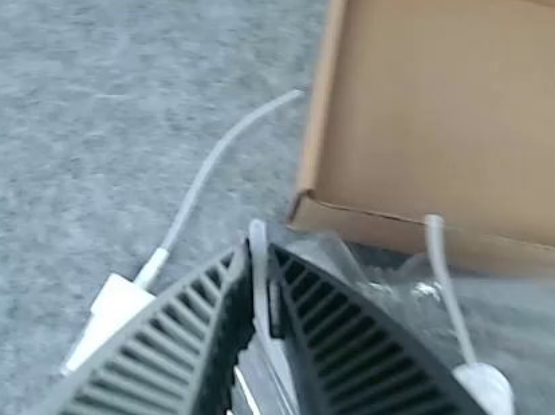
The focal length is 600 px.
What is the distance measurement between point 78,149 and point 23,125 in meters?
0.026

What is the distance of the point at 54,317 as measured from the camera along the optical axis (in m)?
0.249

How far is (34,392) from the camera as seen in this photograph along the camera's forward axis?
24.2 cm

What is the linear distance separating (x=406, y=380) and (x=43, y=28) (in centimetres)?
25.3

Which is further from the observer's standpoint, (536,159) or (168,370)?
(536,159)

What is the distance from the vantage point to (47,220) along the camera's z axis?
10.23 inches

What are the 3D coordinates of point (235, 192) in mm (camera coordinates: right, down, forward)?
(-18, -7, 264)

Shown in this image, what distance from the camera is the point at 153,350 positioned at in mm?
101

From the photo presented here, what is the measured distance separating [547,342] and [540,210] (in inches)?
2.25

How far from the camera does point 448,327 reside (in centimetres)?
25.4

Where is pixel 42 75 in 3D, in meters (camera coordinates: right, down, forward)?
(-0.105, -0.059, 0.277)

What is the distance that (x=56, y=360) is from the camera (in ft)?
0.803

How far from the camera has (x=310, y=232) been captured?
26.1 centimetres

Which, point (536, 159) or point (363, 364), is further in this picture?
point (536, 159)

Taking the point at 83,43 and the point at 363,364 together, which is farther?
the point at 83,43

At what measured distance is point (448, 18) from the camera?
28.9cm

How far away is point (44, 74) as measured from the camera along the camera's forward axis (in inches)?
10.91

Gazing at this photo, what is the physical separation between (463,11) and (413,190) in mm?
97

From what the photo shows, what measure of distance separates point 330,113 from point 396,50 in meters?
0.048

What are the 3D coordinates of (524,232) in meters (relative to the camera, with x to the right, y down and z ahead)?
(0.109, 0.011, 0.261)

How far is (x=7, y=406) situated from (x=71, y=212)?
7.9 centimetres
